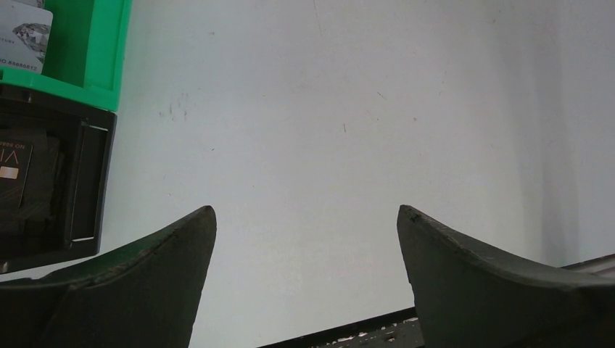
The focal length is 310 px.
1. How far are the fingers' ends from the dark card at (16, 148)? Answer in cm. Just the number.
25.4
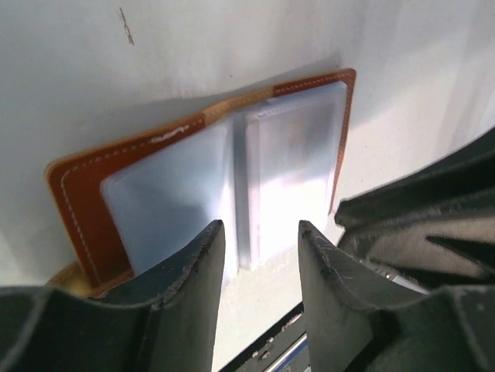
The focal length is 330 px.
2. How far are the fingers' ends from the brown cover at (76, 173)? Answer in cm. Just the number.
7.6
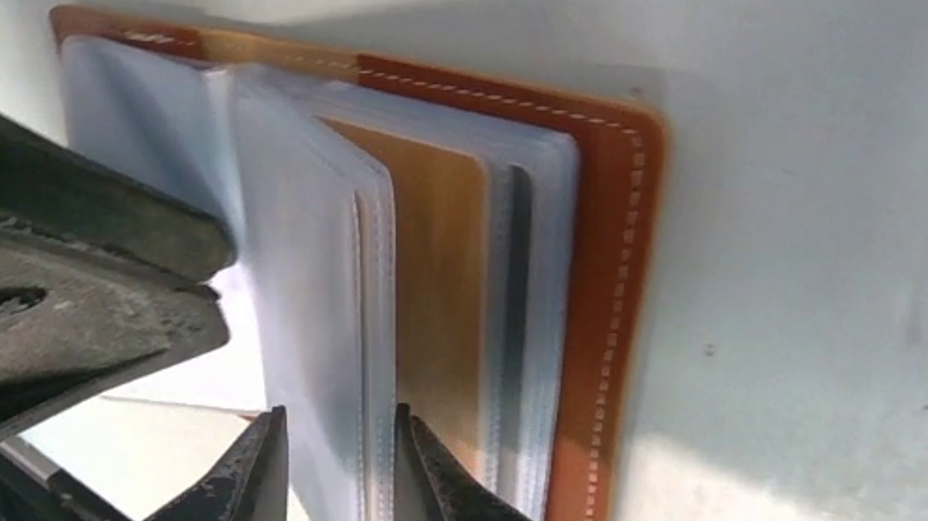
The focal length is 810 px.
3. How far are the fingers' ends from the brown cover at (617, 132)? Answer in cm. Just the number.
7.1
